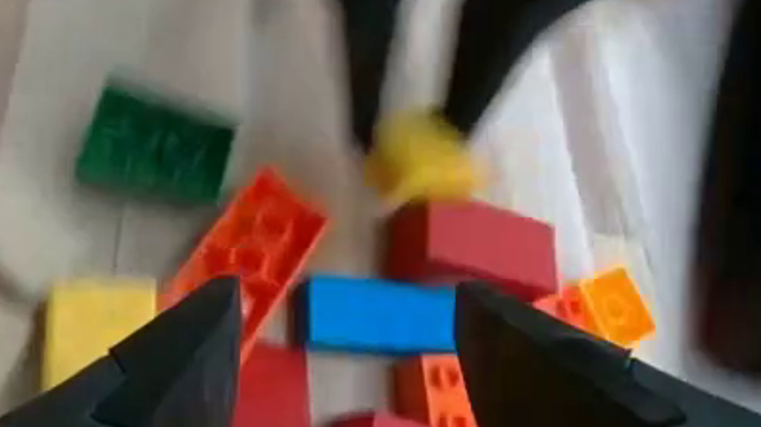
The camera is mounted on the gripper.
In the picture, is the blue block at [366, 316] further left or further right than the yellow block at [100, 308]? Return JSON. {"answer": "right"}
In this image, which way should the gripper move vertically to get farther from the blue block at [366, 316]? Answer up or down. Return JSON. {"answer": "up"}
